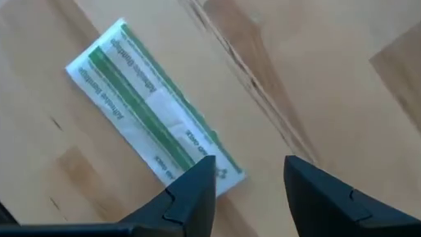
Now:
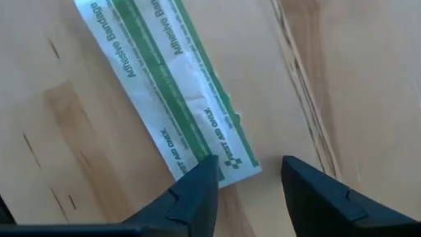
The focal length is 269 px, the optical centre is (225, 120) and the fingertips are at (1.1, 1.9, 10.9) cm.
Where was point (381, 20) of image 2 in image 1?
[315, 27]
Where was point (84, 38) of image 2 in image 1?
[78, 97]
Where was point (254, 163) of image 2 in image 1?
[238, 170]
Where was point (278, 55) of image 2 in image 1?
[236, 80]
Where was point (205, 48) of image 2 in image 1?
[173, 81]
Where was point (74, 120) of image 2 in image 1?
[86, 175]
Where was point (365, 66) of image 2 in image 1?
[313, 68]
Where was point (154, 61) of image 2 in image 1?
[135, 102]
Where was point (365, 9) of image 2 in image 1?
[299, 22]
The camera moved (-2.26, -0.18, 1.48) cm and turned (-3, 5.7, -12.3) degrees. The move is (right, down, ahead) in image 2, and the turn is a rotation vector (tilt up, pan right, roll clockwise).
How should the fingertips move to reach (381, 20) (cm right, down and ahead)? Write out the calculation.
Same point in image 1: (315, 27)
Lens distortion: small
Corrected for the turn = (315, 27) rotated by (3, -5.7, 12.3) degrees = (306, 33)
Disparity in x = 306 - 381 = -75 px
Pixels from centre = 306 - 225 = 81 px
Depth = (focal length * move right - pixels from centre * move ahead) / disparity = (269 * (-2.26) - 81 * 1.48) / (-75) = (-607.94 - 119.88) / (-75) = -727.82 / (-75) = 9.7 cm
Right of the camera = (x - centre x) * depth / focal length = (381 - 225) * 9.7 / 269 = 5.6 cm
Down from the camera = (y - centre y) * depth / focal length = (20 - 120) * 9.7 / 269 = -3.6 cm
From the fingertips = (right, down, depth) - fingertips = (5.6, -3.6, 9.7) - (1.1, 1.9, 10.9) = (4.5, -5.5, -1.2) cm
Would closing now pinch that exact spot? no
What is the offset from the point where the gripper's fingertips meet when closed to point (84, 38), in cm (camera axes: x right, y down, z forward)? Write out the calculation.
Same point in image 1: (78, 97)
Lens distortion: small
Corrected for the turn = (78, 97) rotated by (3, -5.7, 12.3) degrees = (50, 45)
Disparity in x = 50 - 84 = -34 px
Pixels from centre = 50 - 225 = -175 px
Depth = (focal length * move right - pixels from centre * move ahead) / disparity = (269 * (-2.26) - (-175) * 1.48) / (-34) = (-607.94 - (-259)) / (-34) = -348.94 / (-34) = 10.3 cm
Right of the camera = (x - centre x) * depth / focal length = (84 - 225) * 10.3 / 269 = -5.4 cm
Down from the camera = (y - centre y) * depth / focal length = (38 - 120) * 10.3 / 269 = -3.1 cm
From the fingertips = (right, down, depth) - fingertips = (-5.4, -3.1, 10.3) - (1.1, 1.9, 10.9) = (-6.5, -5.0, -0.6) cm
Would closing now pinch that exact spot? no
